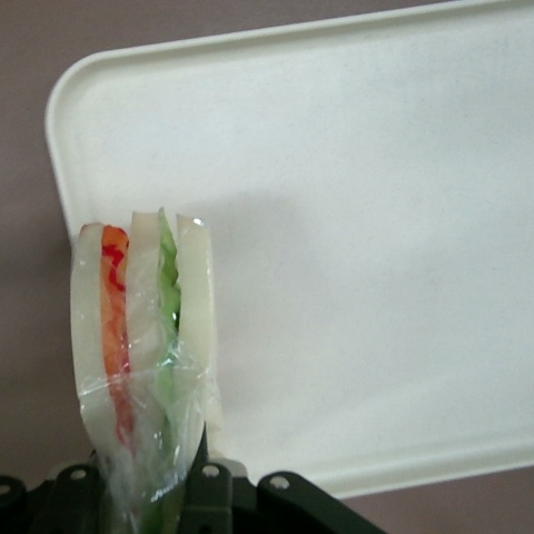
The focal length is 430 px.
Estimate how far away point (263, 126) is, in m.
0.224
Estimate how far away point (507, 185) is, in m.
0.239
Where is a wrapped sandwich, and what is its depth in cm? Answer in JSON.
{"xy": [147, 356], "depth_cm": 12.6}
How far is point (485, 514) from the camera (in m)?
0.291
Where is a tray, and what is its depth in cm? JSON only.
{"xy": [387, 246], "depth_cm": 24.3}
